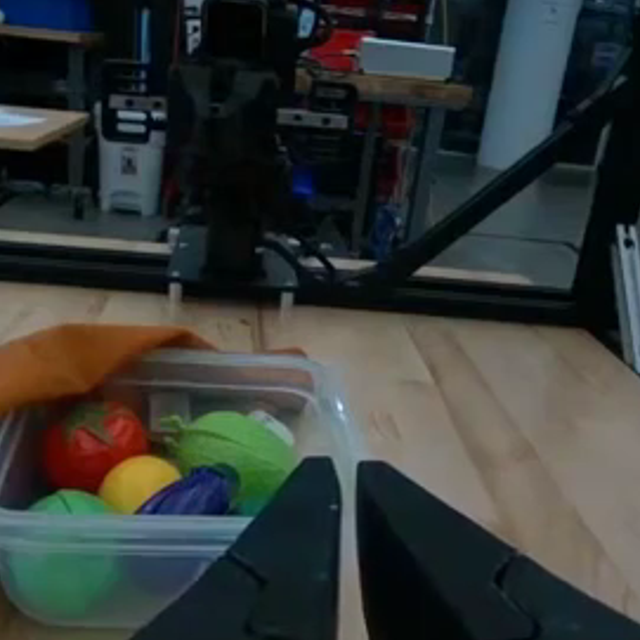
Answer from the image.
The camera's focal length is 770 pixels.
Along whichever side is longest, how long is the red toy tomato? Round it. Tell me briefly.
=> Roughly 0.05 meters.
